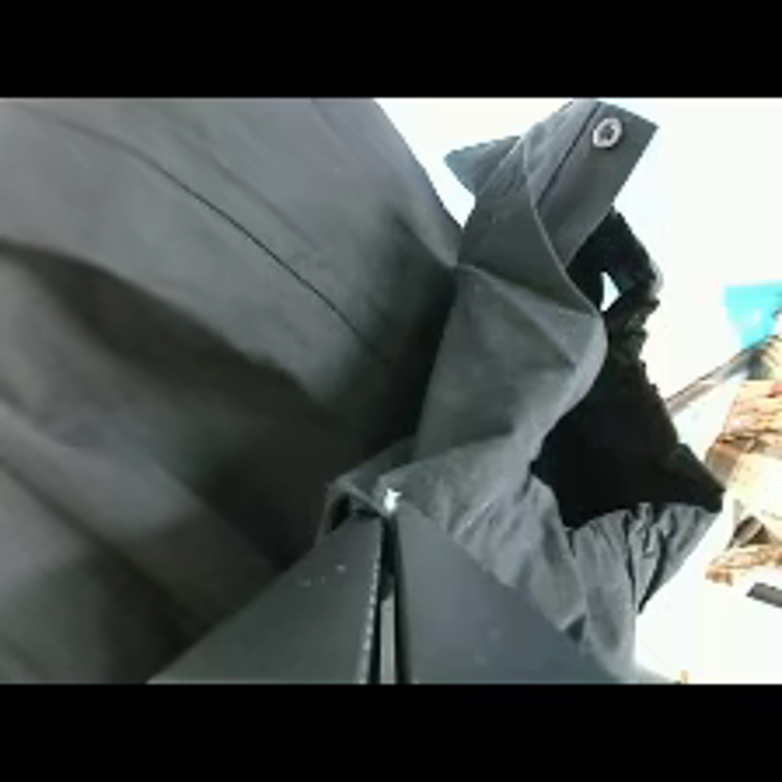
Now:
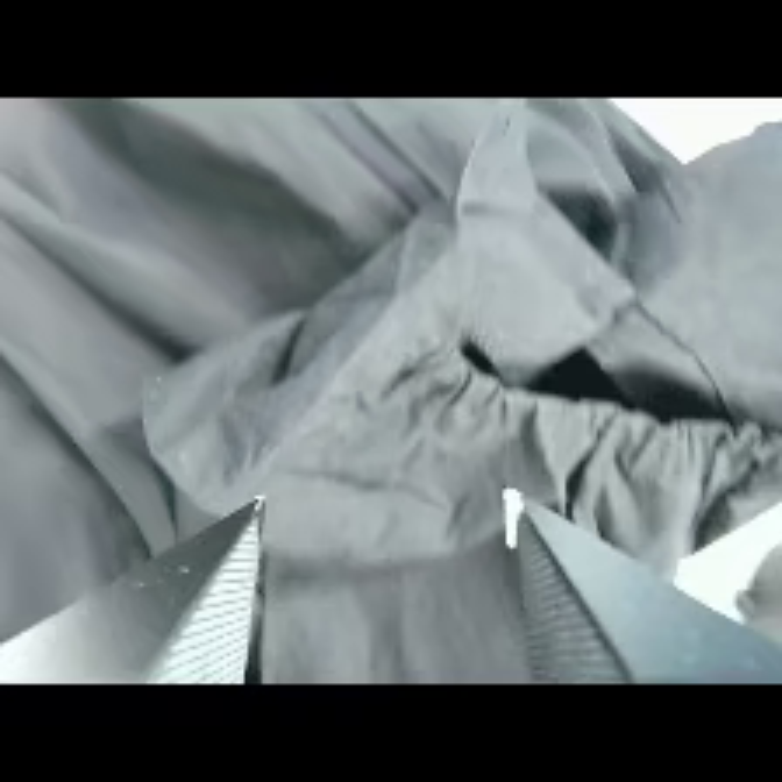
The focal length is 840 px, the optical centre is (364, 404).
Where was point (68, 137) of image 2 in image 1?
[47, 315]
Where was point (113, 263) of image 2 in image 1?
[90, 474]
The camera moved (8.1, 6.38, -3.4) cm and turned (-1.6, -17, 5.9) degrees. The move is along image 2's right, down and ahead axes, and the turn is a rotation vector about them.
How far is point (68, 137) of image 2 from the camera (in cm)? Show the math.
In image 1: (47, 315)
Lens distortion: small
With the camera's turn undone = (47, 315) rotated by (1.6, 17, -5.9) degrees = (301, 316)
Parallax in x = 301 - 68 = 233 px
Pixels from centre = 301 - 364 = -63 px
Depth = (focal length * move right - pixels from centre * move ahead) / parallax = (840 * 8.1 - (-63) * (-3.4)) / 233 = (6804 - 214.2) / 233 = 6589.8 / 233 = 28.3 cm
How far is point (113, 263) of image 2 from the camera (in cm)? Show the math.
In image 1: (90, 474)
Lens distortion: small
With the camera's turn undone = (90, 474) rotated by (1.6, 17, -5.9) degrees = (355, 461)
Parallax in x = 355 - 113 = 242 px
Pixels from centre = 355 - 364 = -9 px
Depth = (focal length * move right - pixels from centre * move ahead) / parallax = (840 * 8.1 - (-9) * (-3.4)) / 242 = (6804 - 30.6) / 242 = 6773.4 / 242 = 28.0 cm
